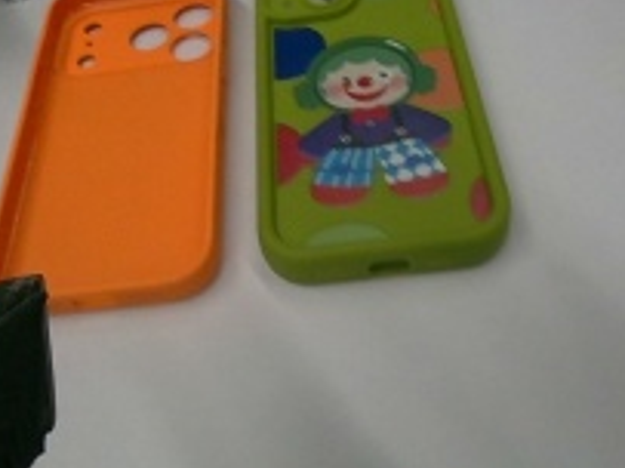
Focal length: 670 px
range to the spot at <392, 466> (centimetres) ... 16.8
the spot at <103, 303>/the spot at <549, 44> farther from lens ... spot at <549, 44>
the green case near <374, 109> depth (centimetres) ... 22.6
foreground pick, the spot at <161, 115> vs the spot at <183, 447> ... spot at <183, 447>
the spot at <130, 173> distance from lens (centimetres) ... 23.5
the spot at <287, 109> depth from viewpoint (centimetres) ... 23.1
